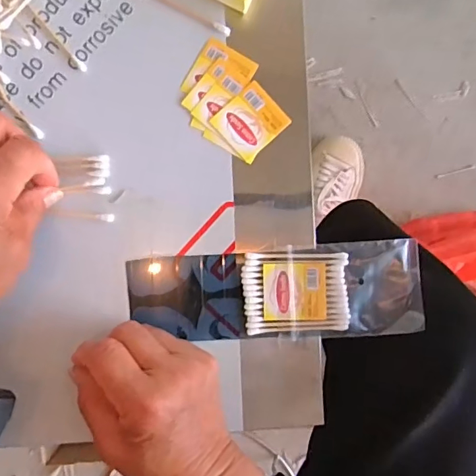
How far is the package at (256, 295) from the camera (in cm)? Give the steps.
Opposite edges: (129, 306), (421, 287)
Physical size ≈ 20.5 cm
Apparent size = √((421 − 129)² + (306 − 287)²) = 293 px
Focal length ≈ 470 px
Distance from the camera = focal length × physical size / apparent size = 470 × 20.5 / 293 = 32.9 cm
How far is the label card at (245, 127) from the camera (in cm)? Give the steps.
Opposite edges: (226, 144), (274, 101)
Physical size ≈ 4.5 cm
Apparent size = √((274 − 226)² + (144 − 101)²) = 64 px
Distance from the camera = focal length × physical size / apparent size = 470 × 4.5 / 64 = 33.0 cm
